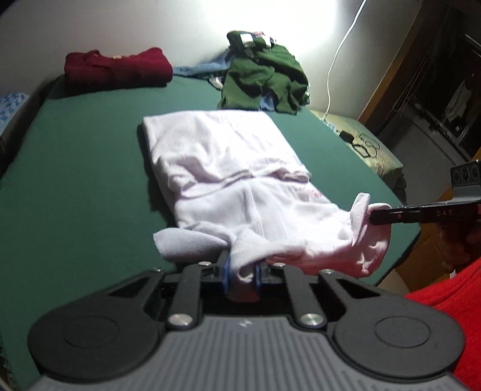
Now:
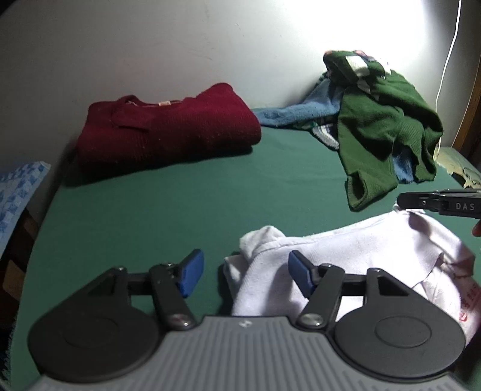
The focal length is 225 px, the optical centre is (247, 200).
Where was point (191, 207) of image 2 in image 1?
[128, 104]
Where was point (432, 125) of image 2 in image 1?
[298, 79]
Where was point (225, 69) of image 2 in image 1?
[159, 38]
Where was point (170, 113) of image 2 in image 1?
[122, 61]
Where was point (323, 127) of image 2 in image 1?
[217, 78]
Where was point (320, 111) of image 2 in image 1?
[216, 68]
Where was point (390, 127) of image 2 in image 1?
[261, 77]
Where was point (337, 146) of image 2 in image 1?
[221, 88]
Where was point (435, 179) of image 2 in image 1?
[298, 115]
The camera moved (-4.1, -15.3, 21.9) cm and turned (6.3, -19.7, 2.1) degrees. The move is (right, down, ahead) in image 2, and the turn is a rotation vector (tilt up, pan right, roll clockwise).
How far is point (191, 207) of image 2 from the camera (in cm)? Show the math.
In image 1: (128, 104)
Lens distortion: too large to triangulate
Depth by eye ~ 24.9 cm
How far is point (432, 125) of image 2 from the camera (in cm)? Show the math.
In image 1: (298, 79)
Lens distortion: too large to triangulate
Depth by eye ~ 32.3 cm
